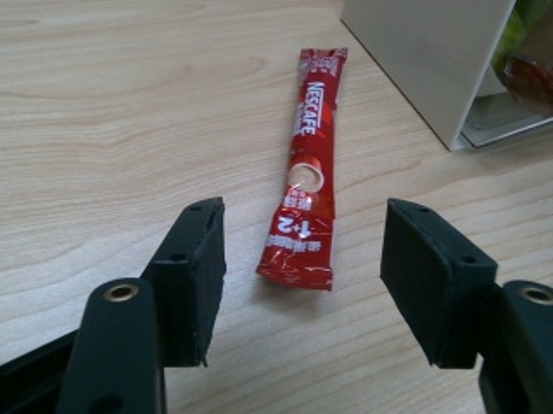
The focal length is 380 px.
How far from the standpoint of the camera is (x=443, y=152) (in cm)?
19.5

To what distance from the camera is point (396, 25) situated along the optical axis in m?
0.207

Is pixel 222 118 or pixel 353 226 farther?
pixel 222 118

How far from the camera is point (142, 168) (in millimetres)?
164

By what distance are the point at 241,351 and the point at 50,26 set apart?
20.6 cm

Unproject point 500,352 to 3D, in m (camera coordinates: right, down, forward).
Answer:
(0.039, 0.026, 0.066)

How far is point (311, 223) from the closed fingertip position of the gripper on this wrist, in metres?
0.034

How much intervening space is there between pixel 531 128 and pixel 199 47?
174 mm

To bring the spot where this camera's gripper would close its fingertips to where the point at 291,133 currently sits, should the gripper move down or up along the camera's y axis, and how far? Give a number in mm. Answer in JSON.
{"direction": "up", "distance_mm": 44}

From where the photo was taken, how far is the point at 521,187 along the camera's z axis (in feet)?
0.618

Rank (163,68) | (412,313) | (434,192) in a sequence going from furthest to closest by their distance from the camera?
(163,68), (434,192), (412,313)

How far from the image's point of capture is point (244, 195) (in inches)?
6.42

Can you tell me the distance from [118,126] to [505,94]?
180mm

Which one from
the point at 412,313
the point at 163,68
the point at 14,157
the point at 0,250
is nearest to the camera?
the point at 412,313

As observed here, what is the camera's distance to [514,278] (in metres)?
0.158

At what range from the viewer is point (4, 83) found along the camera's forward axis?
0.179m

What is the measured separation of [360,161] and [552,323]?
0.132 m

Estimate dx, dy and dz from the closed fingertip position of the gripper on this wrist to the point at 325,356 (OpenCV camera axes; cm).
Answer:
(1.0, 4.4, 1.7)

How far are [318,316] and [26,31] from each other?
0.706 feet

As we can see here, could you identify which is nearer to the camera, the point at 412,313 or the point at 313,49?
the point at 412,313

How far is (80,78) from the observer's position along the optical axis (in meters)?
0.188

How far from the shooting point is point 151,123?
17.8 centimetres

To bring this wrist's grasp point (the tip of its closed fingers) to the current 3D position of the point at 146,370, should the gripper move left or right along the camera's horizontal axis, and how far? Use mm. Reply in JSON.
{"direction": "left", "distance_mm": 25}

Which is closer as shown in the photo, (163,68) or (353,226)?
(353,226)

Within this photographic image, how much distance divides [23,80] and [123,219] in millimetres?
100

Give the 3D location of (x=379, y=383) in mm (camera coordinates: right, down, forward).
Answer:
(35, 60, 128)

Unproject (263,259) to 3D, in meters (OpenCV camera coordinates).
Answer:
(-0.005, 0.019, 0.138)
